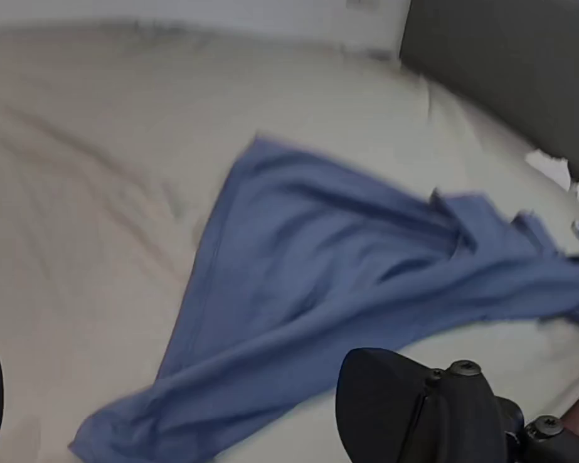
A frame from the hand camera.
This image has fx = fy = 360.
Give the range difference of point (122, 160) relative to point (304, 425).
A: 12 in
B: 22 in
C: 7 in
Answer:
C: 7 in
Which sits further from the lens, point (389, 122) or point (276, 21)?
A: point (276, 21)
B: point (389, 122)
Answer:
A: point (276, 21)
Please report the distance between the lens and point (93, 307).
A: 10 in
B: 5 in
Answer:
A: 10 in
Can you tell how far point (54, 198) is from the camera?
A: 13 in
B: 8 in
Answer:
A: 13 in
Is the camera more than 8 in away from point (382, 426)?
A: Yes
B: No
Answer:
B: No
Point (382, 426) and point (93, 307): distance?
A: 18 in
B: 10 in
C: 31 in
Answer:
B: 10 in
